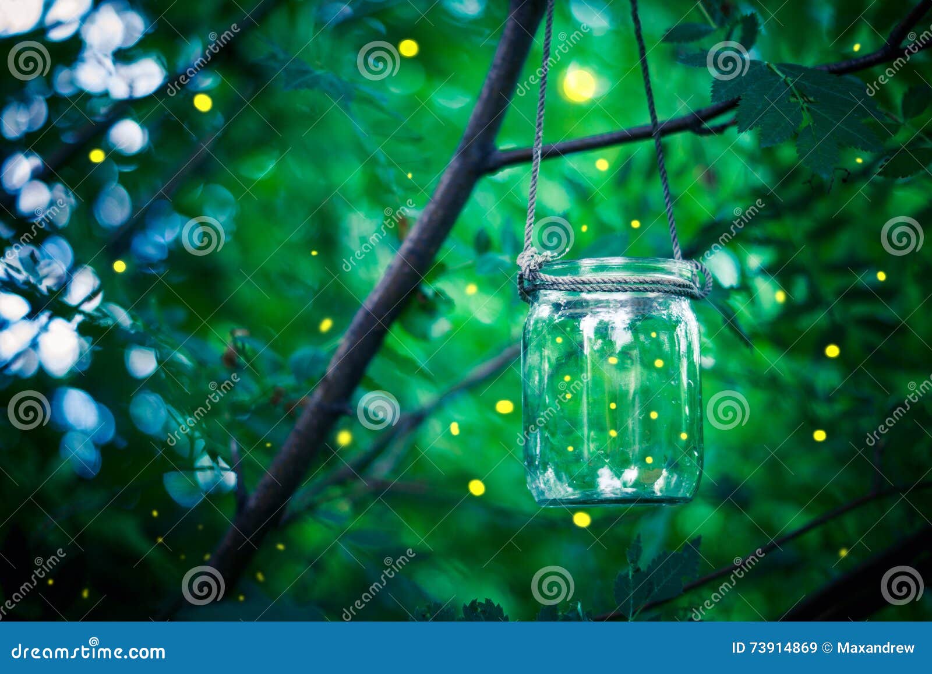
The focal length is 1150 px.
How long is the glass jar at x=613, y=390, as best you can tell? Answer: Probably 115 millimeters.
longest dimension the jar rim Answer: It comes to about 70 millimeters.
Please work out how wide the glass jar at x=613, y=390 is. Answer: I'd estimate 82 millimeters.
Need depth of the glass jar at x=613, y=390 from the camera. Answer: I'd estimate 536 millimeters.
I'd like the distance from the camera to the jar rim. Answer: Its depth is about 533 millimeters.
